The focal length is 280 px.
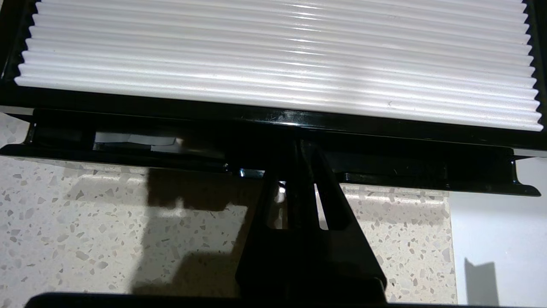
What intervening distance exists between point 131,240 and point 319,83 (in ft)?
0.421

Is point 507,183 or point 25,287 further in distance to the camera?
point 25,287

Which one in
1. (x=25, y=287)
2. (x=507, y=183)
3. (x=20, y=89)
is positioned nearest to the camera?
(x=20, y=89)

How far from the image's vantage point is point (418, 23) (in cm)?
11.3

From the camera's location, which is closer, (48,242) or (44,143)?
(44,143)

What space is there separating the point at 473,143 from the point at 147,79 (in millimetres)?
122

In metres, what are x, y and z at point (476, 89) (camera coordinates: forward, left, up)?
(0.109, -0.081, 0.027)

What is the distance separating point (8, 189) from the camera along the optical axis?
150 mm

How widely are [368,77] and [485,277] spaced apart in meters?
0.313

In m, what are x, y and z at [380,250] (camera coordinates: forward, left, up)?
(0.161, -0.062, -0.054)

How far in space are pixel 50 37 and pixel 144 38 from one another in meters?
0.033

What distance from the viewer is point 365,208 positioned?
0.540ft

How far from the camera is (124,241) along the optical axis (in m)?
0.150

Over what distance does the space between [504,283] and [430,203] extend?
225 mm

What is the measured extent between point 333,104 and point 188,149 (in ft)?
0.244

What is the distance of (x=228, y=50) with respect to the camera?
10.3 cm

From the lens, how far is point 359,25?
11.0 centimetres

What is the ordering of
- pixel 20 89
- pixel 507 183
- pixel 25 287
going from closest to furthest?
pixel 20 89 → pixel 507 183 → pixel 25 287

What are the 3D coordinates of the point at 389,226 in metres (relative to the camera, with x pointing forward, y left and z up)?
(0.164, -0.069, -0.041)

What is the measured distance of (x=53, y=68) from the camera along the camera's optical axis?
97 mm

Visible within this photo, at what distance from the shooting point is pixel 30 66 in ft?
0.316

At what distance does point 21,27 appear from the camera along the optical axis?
98 millimetres

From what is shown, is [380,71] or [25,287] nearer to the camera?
[380,71]
